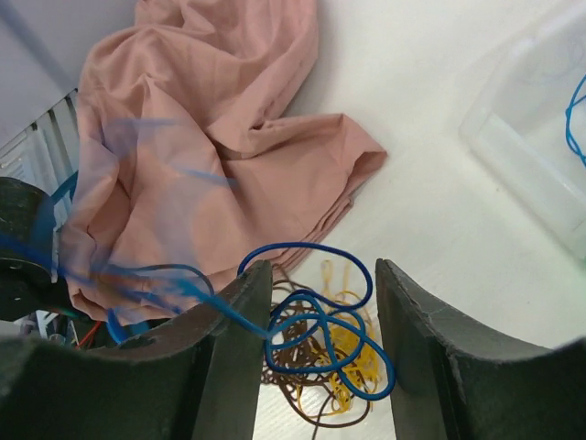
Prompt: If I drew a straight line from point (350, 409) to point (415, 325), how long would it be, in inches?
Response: 8.3 inches.

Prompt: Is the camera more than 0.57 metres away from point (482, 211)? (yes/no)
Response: No.

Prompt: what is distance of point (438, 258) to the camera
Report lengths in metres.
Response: 0.279 metres.

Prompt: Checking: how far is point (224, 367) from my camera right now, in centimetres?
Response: 8.0 centimetres.

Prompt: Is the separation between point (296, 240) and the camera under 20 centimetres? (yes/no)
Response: No.

